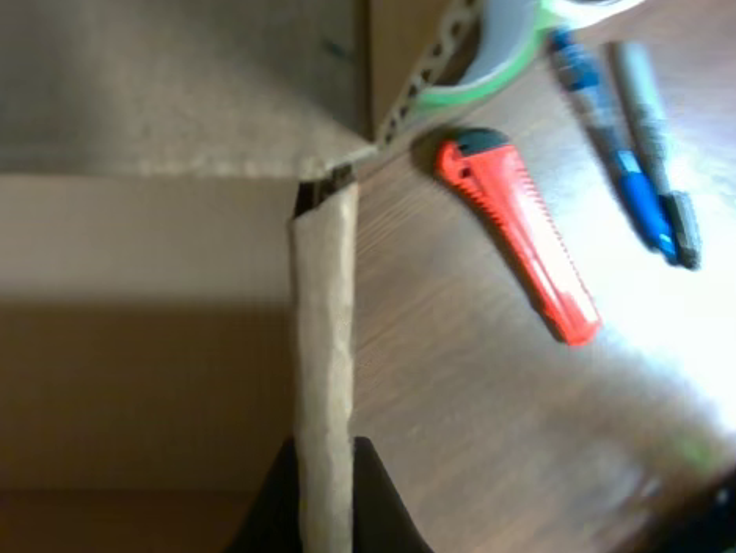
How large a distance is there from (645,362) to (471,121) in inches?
7.40

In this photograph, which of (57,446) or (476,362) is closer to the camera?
(57,446)

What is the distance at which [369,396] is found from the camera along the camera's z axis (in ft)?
0.983

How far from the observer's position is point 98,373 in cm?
15.0

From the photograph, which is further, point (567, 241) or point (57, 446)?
point (567, 241)

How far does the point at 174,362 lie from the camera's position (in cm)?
15.1

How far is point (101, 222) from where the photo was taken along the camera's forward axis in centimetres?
13.1

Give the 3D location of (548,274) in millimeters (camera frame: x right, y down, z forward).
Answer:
(101, -1, 294)

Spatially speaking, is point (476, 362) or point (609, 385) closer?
point (476, 362)

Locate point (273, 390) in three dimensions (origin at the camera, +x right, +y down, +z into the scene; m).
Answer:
(-0.030, 0.036, 0.158)

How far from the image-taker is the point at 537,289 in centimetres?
29.8

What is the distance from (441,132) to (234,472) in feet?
0.643

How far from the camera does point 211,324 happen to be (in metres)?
0.148

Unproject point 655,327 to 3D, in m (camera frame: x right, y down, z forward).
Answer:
(0.177, 0.032, 0.325)

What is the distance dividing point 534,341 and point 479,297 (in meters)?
0.046

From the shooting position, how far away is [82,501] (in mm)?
165

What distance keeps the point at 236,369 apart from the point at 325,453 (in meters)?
0.101

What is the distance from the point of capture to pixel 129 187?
5.01 inches

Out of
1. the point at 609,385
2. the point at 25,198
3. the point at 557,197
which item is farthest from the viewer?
the point at 609,385

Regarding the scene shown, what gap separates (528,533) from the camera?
0.341 meters

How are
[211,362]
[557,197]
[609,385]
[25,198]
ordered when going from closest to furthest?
[25,198]
[211,362]
[557,197]
[609,385]

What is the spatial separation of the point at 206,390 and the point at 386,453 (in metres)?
0.180

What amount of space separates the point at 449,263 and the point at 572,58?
12.5cm
